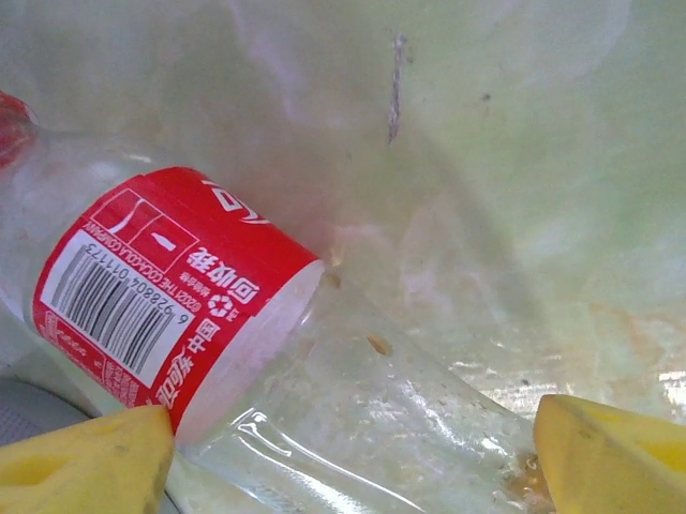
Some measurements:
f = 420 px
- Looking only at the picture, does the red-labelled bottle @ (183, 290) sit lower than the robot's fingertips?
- No.
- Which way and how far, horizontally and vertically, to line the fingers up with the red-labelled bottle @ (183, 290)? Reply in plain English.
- 4.3 centimeters to the left and 2.1 centimeters up to line up with the red-labelled bottle @ (183, 290).
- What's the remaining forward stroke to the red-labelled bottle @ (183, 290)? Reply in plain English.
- 2.2 centimeters.
